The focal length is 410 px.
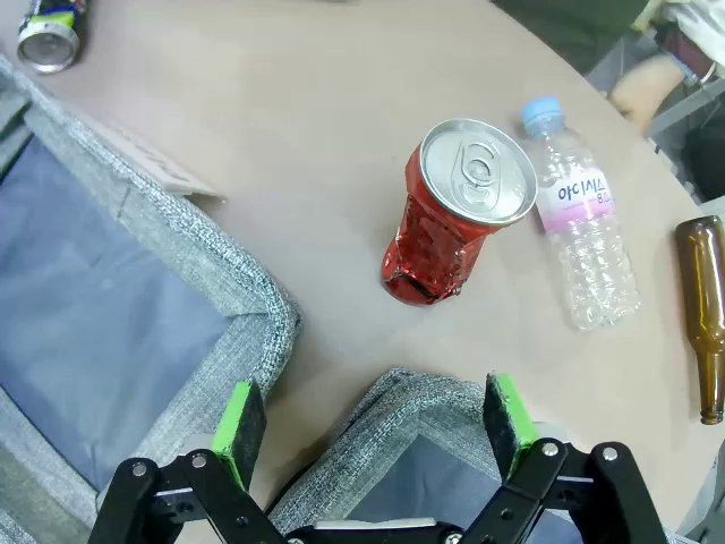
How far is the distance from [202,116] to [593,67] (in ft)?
1.180

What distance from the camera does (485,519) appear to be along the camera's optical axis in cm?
7.1

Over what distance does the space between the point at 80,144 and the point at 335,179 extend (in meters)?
0.163

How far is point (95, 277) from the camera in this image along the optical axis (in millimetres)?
234

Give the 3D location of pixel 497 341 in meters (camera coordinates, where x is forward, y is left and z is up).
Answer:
(0.270, -0.093, -0.042)

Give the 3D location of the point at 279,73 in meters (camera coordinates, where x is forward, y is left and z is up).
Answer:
(0.274, 0.062, 0.154)

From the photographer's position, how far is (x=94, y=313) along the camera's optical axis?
231mm

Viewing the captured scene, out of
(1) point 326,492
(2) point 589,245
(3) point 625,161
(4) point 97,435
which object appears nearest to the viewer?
(1) point 326,492

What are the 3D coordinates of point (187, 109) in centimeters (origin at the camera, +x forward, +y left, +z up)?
(26.1, 12.7, 12.4)

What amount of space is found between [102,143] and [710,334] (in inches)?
18.04

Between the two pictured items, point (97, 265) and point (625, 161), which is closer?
point (97, 265)

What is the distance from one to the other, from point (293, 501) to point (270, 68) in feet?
0.942

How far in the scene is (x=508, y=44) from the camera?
0.307 m

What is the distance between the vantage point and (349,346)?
257 millimetres

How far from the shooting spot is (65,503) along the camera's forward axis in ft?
0.631

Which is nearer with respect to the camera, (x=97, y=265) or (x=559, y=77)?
(x=97, y=265)

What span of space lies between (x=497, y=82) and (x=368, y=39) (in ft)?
0.364

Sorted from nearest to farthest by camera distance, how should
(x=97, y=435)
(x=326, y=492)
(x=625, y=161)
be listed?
(x=326, y=492) < (x=97, y=435) < (x=625, y=161)

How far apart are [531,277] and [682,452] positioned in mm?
254

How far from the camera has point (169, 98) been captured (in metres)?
0.261

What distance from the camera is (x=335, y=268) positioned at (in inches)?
10.30

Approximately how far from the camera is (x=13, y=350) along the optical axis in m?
0.215

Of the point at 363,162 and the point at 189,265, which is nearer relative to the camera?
the point at 189,265
